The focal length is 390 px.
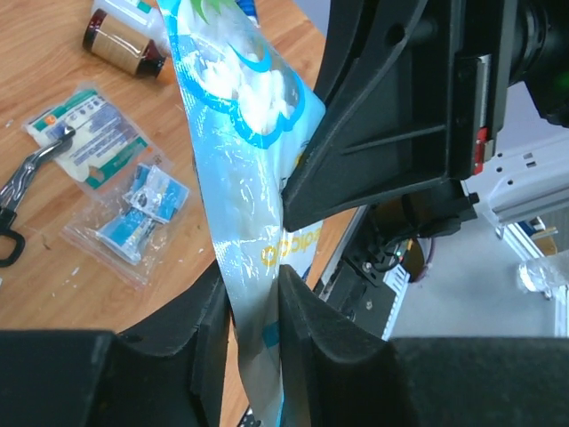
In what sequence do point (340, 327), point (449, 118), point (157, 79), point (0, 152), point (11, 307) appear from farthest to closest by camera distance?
point (157, 79)
point (0, 152)
point (11, 307)
point (449, 118)
point (340, 327)

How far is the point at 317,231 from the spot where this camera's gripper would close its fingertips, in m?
0.034

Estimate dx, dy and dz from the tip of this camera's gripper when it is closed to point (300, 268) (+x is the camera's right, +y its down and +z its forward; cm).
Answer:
(1.9, 0.3, 1.5)

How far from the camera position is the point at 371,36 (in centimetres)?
15.0

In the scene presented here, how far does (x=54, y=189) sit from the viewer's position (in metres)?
0.339

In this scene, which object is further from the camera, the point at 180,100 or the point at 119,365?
the point at 180,100

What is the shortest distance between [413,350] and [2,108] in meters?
0.421

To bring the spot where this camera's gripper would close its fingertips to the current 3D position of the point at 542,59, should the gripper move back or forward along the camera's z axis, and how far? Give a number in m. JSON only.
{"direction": "forward", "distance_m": 0.061}

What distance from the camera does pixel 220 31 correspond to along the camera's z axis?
107 mm

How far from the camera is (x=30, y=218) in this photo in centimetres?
31.8

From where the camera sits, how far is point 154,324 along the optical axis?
0.079 m

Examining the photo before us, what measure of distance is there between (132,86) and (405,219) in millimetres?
385

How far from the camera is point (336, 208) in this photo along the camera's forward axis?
0.155 metres

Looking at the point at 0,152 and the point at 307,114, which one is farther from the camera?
the point at 0,152

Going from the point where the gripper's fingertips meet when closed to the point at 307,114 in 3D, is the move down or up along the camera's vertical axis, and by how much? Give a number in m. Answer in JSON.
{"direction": "up", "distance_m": 0.055}

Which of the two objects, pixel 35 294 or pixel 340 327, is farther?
pixel 35 294

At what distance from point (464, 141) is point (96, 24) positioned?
38.3cm

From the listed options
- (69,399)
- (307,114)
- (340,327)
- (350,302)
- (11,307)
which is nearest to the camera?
(69,399)

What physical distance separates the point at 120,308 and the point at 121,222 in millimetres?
80

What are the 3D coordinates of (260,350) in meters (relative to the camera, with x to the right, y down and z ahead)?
(-0.008, 0.044, 0.123)

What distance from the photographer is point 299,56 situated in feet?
2.068

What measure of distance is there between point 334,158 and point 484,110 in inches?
2.70

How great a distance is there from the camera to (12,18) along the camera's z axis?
1.214 ft

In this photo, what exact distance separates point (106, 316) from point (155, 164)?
166 mm

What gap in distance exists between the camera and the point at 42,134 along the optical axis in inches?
13.29

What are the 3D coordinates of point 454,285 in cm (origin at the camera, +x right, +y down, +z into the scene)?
(28.0, 11.9, 65.5)

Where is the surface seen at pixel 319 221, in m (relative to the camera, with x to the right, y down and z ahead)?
(0.013, 0.003, 0.153)
